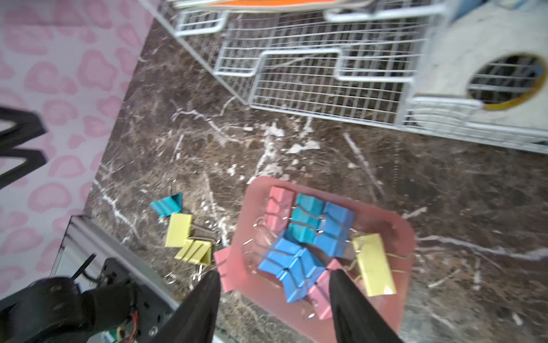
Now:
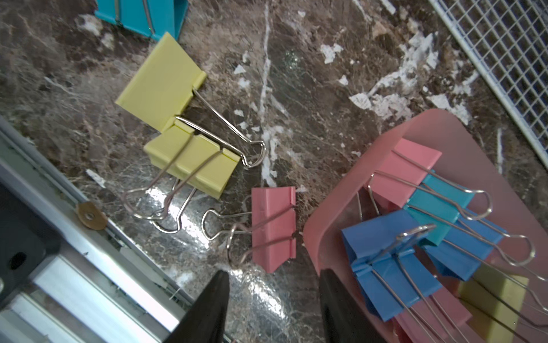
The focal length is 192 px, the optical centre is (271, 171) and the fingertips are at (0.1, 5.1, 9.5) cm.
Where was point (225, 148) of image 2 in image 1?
[204, 241]
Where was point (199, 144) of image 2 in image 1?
[194, 245]
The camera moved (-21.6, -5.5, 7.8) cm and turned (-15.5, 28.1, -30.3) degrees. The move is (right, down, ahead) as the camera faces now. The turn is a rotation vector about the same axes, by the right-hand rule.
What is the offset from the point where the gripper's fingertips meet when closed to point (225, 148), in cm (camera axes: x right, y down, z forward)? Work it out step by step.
In image 1: (204, 241)
Lens distortion: small
Corrected for the turn = (204, 241) rotated by (15.5, -28.1, 30.3) degrees = (47, 115)
Shift in x = 47 − 225 = -178 px
Pixels from centre = 47 − 271 = -224 px
Depth = (focal length × move right − pixels from centre × move ahead) / shift = (192 × (-21.6) − (-224) × 7.8) / (-178) = (-4147.2 − (-1747.2)) / (-178) = -2400 / (-178) = 13.5 cm
Right of the camera = (x − centre x) × depth / focal length = (225 − 271) × 13.5 / 192 = -3.2 cm
Down from the camera = (y − centre y) × depth / focal length = (148 − 171) × 13.5 / 192 = -1.6 cm
From the fingertips = (right, down, depth) − fingertips = (-3.2, -1.6, 13.5) − (0.1, 5.1, 9.5) = (-3.3, -6.7, 4.0) cm
Between the fingers? no
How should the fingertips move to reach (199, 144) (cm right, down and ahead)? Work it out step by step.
In image 1: (194, 245)
Lens distortion: small
Corrected for the turn = (194, 245) rotated by (15.5, -28.1, 30.3) degrees = (25, 112)
Shift in x = 25 − 199 = -174 px
Pixels from centre = 25 − 271 = -246 px
Depth = (focal length × move right − pixels from centre × move ahead) / shift = (192 × (-21.6) − (-246) × 7.8) / (-174) = (-4147.2 − (-1918.8)) / (-174) = -2228.4 / (-174) = 12.8 cm
Right of the camera = (x − centre x) × depth / focal length = (199 − 271) × 12.8 / 192 = -4.8 cm
Down from the camera = (y − centre y) × depth / focal length = (144 − 171) × 12.8 / 192 = -1.8 cm
From the fingertips = (right, down, depth) − fingertips = (-4.8, -1.8, 12.8) − (0.1, 5.1, 9.5) = (-4.9, -6.9, 3.3) cm
Between the fingers? no
